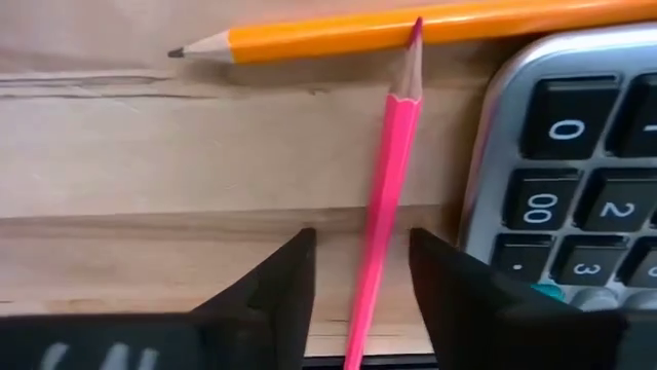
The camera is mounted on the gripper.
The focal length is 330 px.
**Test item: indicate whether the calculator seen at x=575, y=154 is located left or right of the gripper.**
right

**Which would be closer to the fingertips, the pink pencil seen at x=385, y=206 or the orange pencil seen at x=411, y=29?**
the pink pencil

